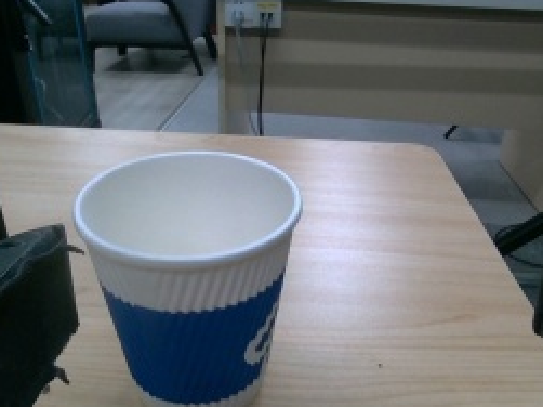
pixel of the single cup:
[189, 280]
